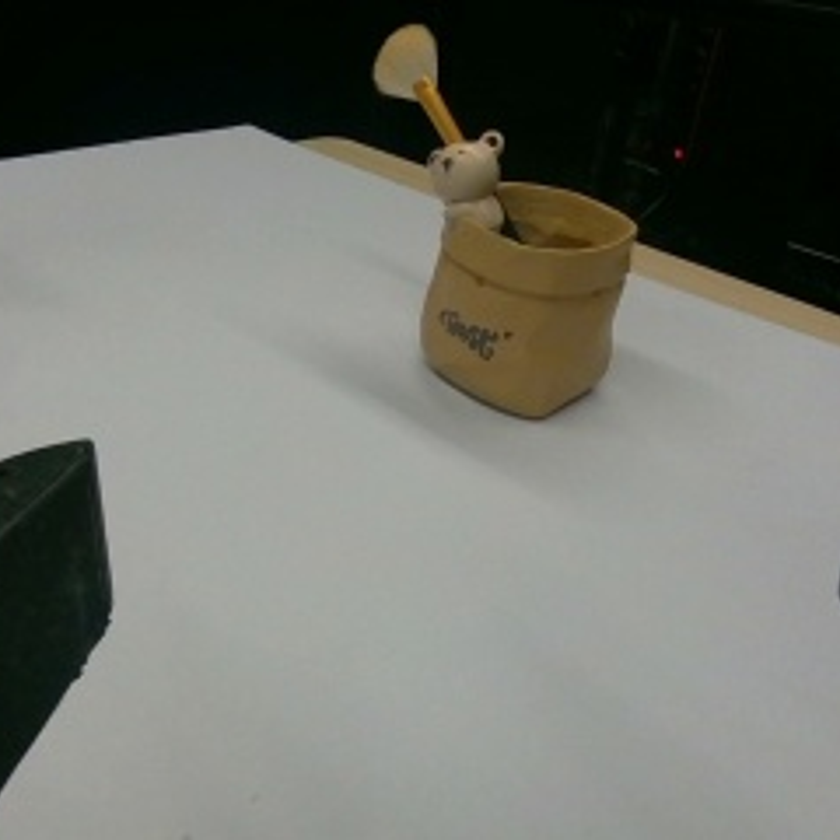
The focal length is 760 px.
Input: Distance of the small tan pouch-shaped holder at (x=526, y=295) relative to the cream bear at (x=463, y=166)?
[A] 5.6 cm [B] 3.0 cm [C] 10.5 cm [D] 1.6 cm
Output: A
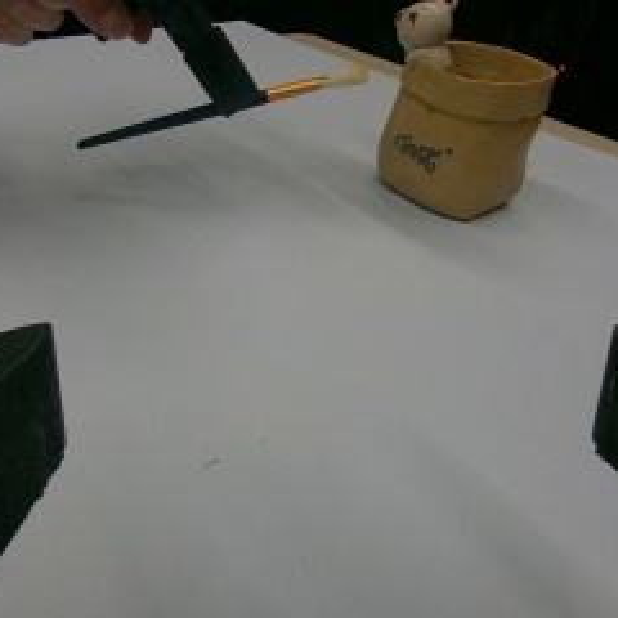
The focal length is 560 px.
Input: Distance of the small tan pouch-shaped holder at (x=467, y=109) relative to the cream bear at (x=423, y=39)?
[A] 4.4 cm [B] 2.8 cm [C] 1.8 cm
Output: A
